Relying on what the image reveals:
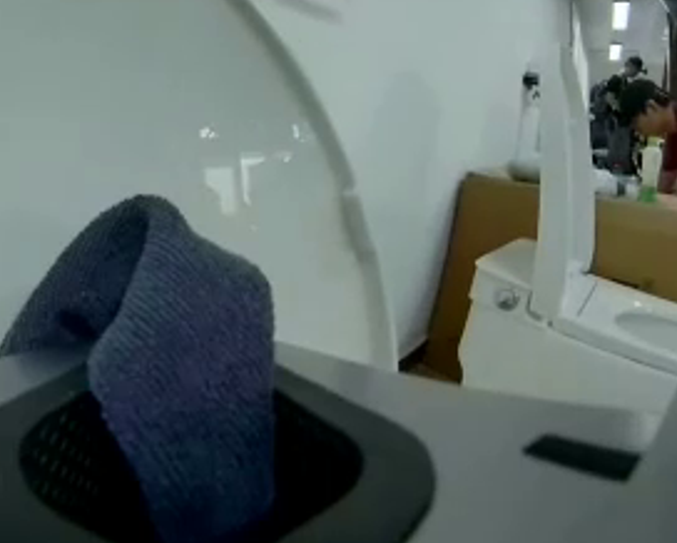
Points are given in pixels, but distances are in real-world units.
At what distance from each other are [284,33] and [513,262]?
70.8cm

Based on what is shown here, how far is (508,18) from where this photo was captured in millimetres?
1371

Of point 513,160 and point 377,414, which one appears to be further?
point 513,160

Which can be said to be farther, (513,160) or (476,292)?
(513,160)

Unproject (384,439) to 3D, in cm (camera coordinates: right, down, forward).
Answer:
(0.9, 3.0, 7.3)

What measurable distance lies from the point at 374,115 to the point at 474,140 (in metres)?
0.648

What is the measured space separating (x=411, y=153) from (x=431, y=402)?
0.864 metres

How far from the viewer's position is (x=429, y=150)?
0.959 meters

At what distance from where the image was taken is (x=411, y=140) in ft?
2.843

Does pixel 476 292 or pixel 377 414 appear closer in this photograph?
pixel 377 414

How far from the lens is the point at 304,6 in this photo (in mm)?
483

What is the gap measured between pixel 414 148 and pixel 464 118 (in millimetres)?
347

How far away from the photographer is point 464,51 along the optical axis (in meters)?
1.018

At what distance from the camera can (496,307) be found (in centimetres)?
84.2

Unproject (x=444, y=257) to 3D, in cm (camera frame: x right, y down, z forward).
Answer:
(33.3, -3.6, 127.9)

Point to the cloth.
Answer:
(187,372)

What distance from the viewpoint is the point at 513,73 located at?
60.88 inches

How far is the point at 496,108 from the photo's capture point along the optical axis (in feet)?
4.556
